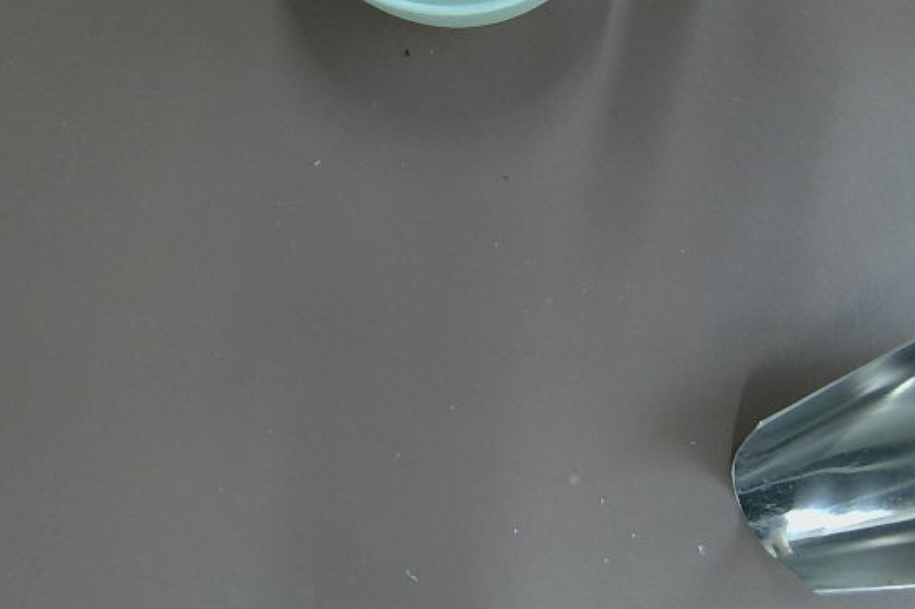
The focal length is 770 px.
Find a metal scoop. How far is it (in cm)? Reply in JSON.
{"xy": [899, 452], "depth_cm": 28.5}
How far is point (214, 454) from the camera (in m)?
0.323
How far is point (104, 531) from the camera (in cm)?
32.6
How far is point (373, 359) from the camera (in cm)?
31.9
